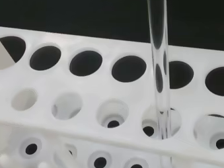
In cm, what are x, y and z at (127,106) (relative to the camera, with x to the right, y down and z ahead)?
(0.9, 1.3, 22.8)

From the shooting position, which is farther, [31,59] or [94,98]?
[31,59]

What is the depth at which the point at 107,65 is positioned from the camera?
0.25 meters

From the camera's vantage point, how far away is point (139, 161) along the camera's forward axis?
299 millimetres

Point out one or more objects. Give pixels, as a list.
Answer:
- glass rod (156,39)

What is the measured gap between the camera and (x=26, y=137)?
0.33 metres

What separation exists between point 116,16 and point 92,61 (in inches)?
2.55

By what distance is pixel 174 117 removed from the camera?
0.22 metres

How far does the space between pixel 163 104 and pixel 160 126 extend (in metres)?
0.01

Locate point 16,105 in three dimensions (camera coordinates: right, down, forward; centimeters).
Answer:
(-5.8, 1.3, 24.9)

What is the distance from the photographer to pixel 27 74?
0.840 ft

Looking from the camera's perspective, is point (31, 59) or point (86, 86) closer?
point (86, 86)

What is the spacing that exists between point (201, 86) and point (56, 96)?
0.09 metres

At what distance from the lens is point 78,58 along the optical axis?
0.26 metres

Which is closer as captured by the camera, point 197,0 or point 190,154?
point 190,154

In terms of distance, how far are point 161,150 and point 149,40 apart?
7.18 inches

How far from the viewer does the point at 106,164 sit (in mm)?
302

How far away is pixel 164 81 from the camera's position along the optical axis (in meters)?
0.21
